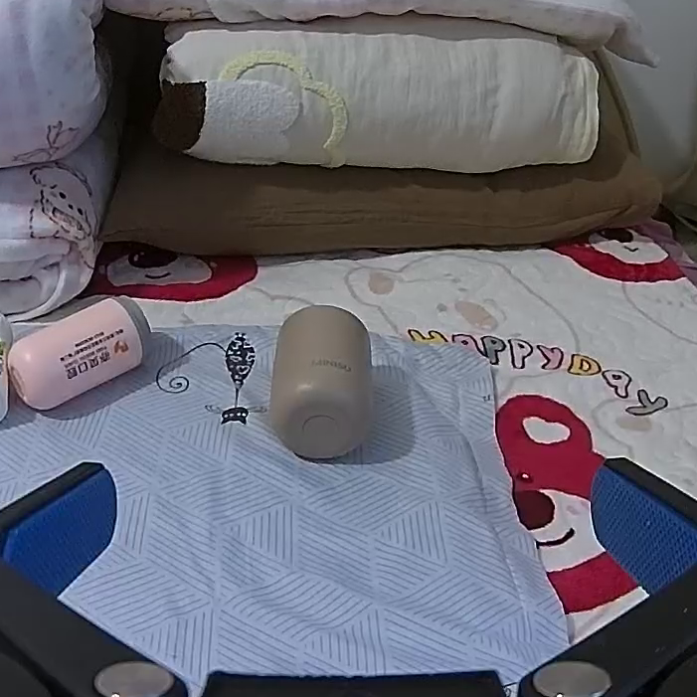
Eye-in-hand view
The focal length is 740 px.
Q: If one person said the beige bottle at x=320, y=381 is left of the pink bottle at x=78, y=352 and another said the pink bottle at x=78, y=352 is left of the beige bottle at x=320, y=381, which claim would be right, the second claim or the first claim?
A: the second claim
Q: In a left-right flipped copy of this picture, which side would the pink bottle at x=78, y=352 be on relative to the beige bottle at x=320, y=381, left or right?
A: right
